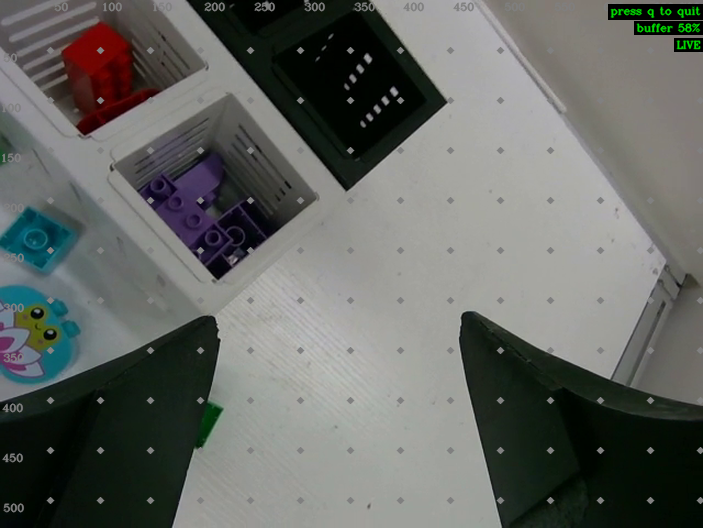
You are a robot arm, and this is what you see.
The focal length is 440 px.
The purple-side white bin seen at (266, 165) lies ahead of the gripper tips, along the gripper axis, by 13.5 cm.
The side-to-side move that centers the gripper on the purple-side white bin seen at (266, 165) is 4.7 cm left.
